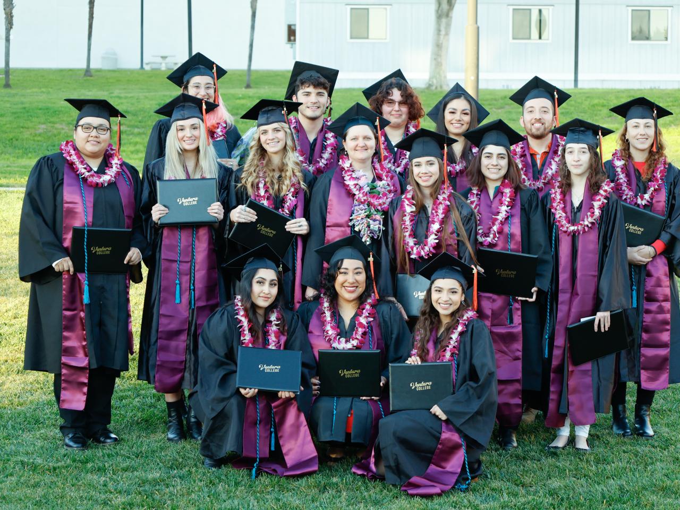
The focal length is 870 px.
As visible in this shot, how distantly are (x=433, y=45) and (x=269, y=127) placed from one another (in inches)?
795

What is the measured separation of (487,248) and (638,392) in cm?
155

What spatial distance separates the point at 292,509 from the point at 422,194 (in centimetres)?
223

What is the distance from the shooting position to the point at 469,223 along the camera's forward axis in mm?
5766

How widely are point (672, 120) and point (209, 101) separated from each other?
56.4 feet

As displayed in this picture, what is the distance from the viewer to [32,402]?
6813 mm

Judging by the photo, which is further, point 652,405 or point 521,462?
point 652,405

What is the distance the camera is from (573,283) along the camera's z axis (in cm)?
581

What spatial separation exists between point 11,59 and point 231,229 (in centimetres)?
3941

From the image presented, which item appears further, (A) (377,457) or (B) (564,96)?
(B) (564,96)

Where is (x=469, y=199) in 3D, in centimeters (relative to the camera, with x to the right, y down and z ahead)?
(89, -38, 595)

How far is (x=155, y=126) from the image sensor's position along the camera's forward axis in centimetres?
681

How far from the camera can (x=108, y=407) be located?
5.99 m

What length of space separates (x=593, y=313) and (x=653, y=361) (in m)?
0.61

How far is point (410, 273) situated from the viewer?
5867 mm

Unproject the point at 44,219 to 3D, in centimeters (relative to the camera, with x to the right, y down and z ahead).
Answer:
(-193, -23, 574)

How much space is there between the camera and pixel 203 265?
6.02m

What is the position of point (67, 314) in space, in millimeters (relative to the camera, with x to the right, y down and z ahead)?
(-1771, 385, 5708)

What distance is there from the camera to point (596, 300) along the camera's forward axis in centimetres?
576

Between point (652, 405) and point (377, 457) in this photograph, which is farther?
point (652, 405)

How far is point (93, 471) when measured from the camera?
5386 millimetres
